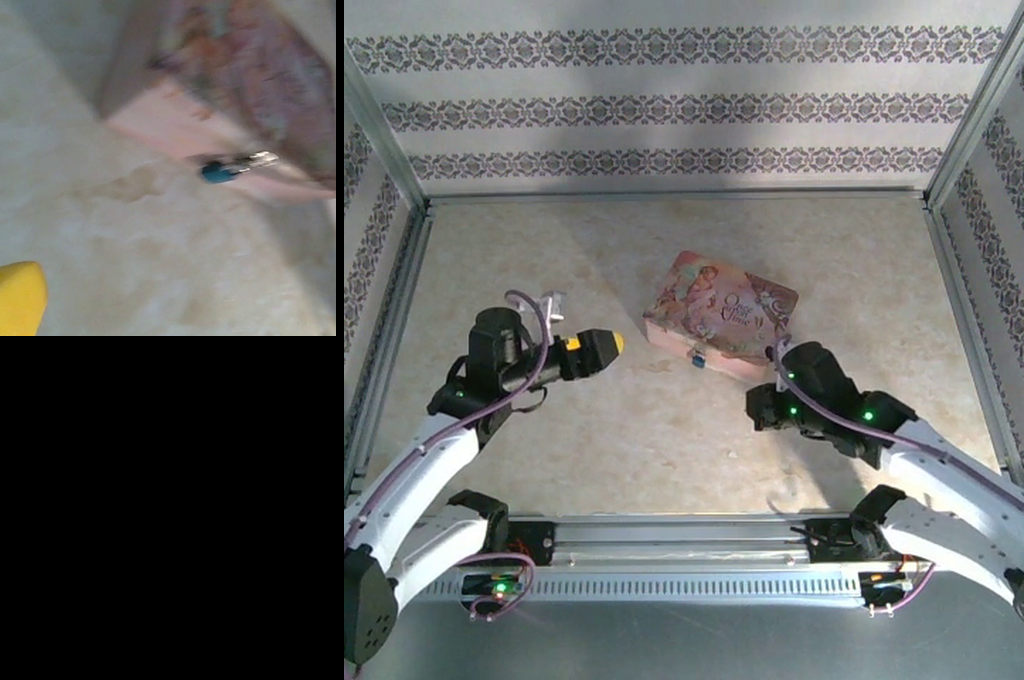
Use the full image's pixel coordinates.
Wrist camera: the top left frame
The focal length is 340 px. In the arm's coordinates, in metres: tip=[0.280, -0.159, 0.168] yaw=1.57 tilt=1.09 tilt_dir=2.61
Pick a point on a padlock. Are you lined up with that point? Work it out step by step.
Padlock: pixel (218, 172)
Going straight down, the gripper lands at: (24, 292)
Offset right in the picture ≈ 0.133 m
Offset up in the picture ≈ 0.104 m
Picture right, in the arm's axes = (cos(yaw), sin(yaw)) = (cos(1.57), sin(1.57)) = (0.001, 1.000)
Picture up, in the arm's axes = (-sin(yaw), cos(yaw)) = (-1.000, 0.001)
Move = offset right × picture right + offset up × picture up = 0.133 × (0.001, 1.000) + 0.104 × (-1.000, 0.001) = (-0.104, 0.133) m
New position = tip + move = (0.280, -0.159) + (-0.104, 0.133) = (0.176, -0.026) m
Length of the move = √((-0.104)² + 0.133²) = 0.169 m
Lined up (within 0.02 m)? 0.169 ≥ 0.02, so no
